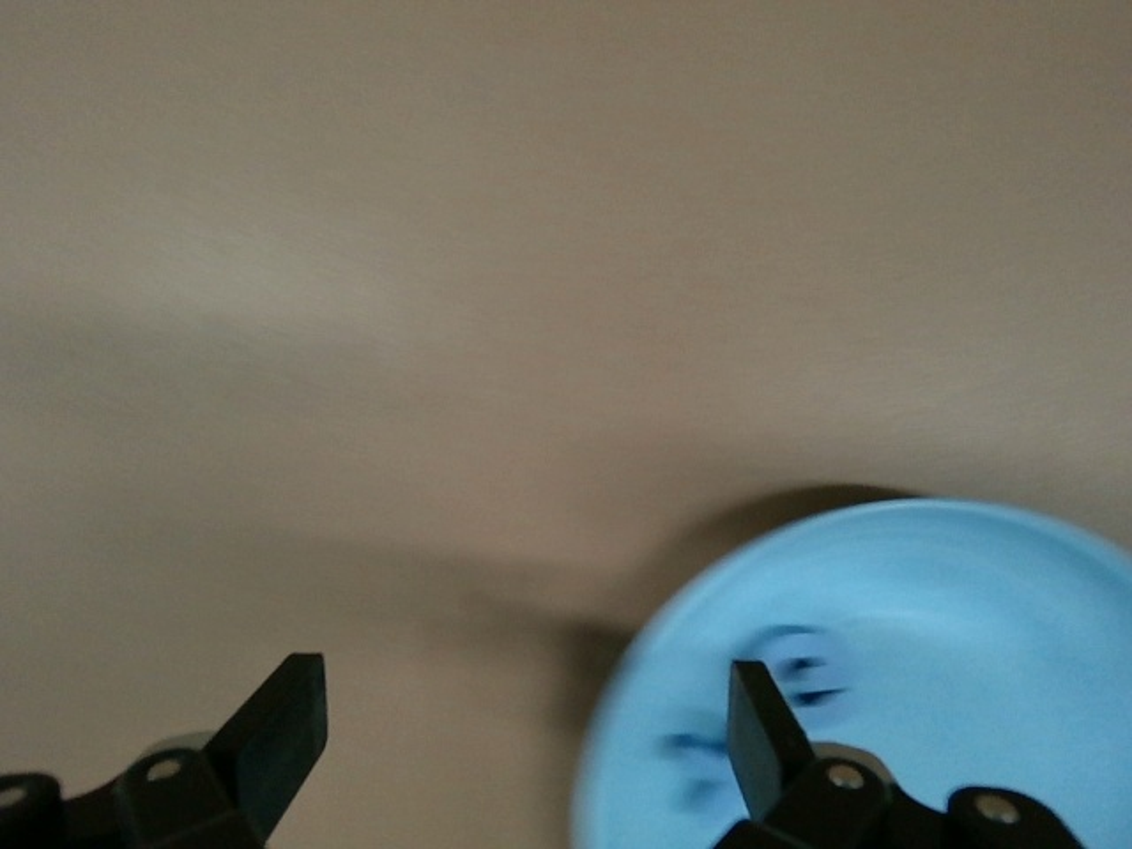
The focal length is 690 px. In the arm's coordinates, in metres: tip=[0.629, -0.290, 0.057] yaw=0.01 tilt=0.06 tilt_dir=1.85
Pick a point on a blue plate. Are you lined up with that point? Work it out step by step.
Blue plate: at (948, 637)
Where the gripper would land: (544, 614)
Offset right in the image ≈ 0.130 m
Offset up in the image ≈ -0.007 m
Image right, in the arm's axes = (cos(yaw), sin(yaw)) = (cos(0.01), sin(0.01)) = (1.000, 0.010)
Image up, in the arm's axes = (-sin(yaw), cos(yaw)) = (-0.010, 1.000)
Move = offset right * image right + offset up * image up = 0.130 * (1.000, 0.010) + (-0.007) * (-0.010, 1.000) = (0.130, -0.006) m
Goal = tip + move = (0.629, -0.290) + (0.130, -0.006) = (0.759, -0.296) m
Distance to move = sqrt(0.130^2 + (-0.006)^2) = 0.130 m
Lined up (within 0.02 m)? 0.130 >= 0.02, so no
